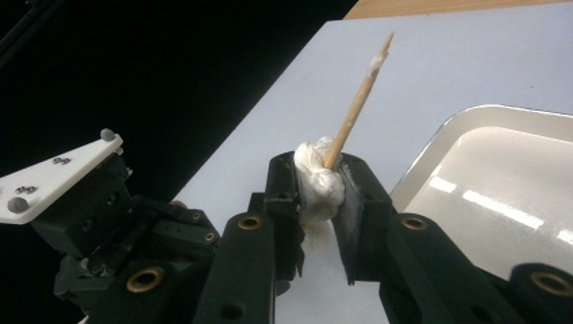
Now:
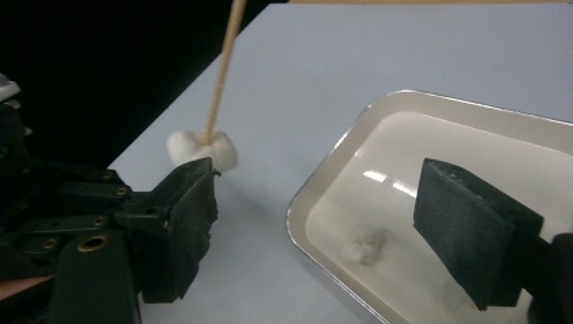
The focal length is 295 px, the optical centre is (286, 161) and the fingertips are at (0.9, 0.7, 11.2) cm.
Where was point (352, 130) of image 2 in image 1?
[429, 147]
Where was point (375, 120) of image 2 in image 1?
[453, 137]
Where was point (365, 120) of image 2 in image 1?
[443, 137]
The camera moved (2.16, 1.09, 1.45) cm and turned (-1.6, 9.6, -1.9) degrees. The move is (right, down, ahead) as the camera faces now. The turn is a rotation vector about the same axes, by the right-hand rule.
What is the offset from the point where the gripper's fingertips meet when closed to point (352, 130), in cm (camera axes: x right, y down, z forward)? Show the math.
In image 1: (429, 147)
Lens distortion: small
With the camera's turn undone = (429, 147) rotated by (1.6, -9.6, 1.9) degrees = (373, 144)
Parallax in x = 373 - 352 = 21 px
Pixels from centre = 373 - 286 = 87 px
Depth = (focal length × move right - pixels from centre × move ahead) / parallax = (295 × 2.16 - 87 × 1.45) / 21 = (637.2 - 126.15) / 21 = 511.05 / 21 = 24.3 cm
Right of the camera = (x - centre x) × depth / focal length = (352 - 286) × 24.3 / 295 = 5.4 cm
Down from the camera = (y - centre y) × depth / focal length = (130 - 161) × 24.3 / 295 = -2.6 cm
From the fingertips = (right, down, depth) - fingertips = (5.4, -2.6, 24.3) - (0.9, 0.7, 11.2) = (4.5, -3.3, 13.1) cm
Between the fingers? no
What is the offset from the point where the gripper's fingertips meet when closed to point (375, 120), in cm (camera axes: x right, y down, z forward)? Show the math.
In image 1: (453, 137)
Lens distortion: small
With the camera's turn undone = (453, 137) rotated by (1.6, -9.6, 1.9) degrees = (394, 135)
Parallax in x = 394 - 375 = 19 px
Pixels from centre = 394 - 286 = 108 px
Depth = (focal length × move right - pixels from centre × move ahead) / parallax = (295 × 2.16 - 108 × 1.45) / 19 = (637.2 - 156.6) / 19 = 480.6 / 19 = 25.3 cm
Right of the camera = (x - centre x) × depth / focal length = (375 - 286) × 25.3 / 295 = 7.6 cm
Down from the camera = (y - centre y) × depth / focal length = (120 - 161) × 25.3 / 295 = -3.5 cm
From the fingertips = (right, down, depth) - fingertips = (7.6, -3.5, 25.3) - (0.9, 0.7, 11.2) = (6.7, -4.2, 14.1) cm
Between the fingers? no
